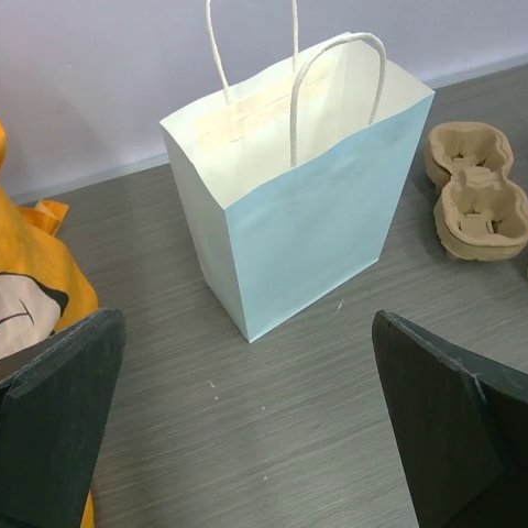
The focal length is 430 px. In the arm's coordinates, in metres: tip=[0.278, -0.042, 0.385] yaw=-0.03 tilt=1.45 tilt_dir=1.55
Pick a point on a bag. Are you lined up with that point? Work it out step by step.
Bag: pixel (294, 222)
Going straight down, the gripper lands at: (272, 469)
Error right in the image ≈ 0.029 m
Error up in the image ≈ 0.171 m
Image right, in the arm's axes = (cos(yaw), sin(yaw)) = (cos(-0.03), sin(-0.03)) = (1.000, -0.030)
Image up, in the arm's axes = (-sin(yaw), cos(yaw)) = (0.030, 1.000)
Move = error right × image right + error up × image up = 0.029 × (1.000, -0.030) + 0.171 × (0.030, 1.000) = (0.034, 0.170) m
Goal = tip + move = (0.278, -0.042) + (0.034, 0.170) = (0.312, 0.128) m
Length of the move = √(0.034² + 0.170²) = 0.173 m
Lined up (within 0.02 m)? 0.173 ≥ 0.02, so no
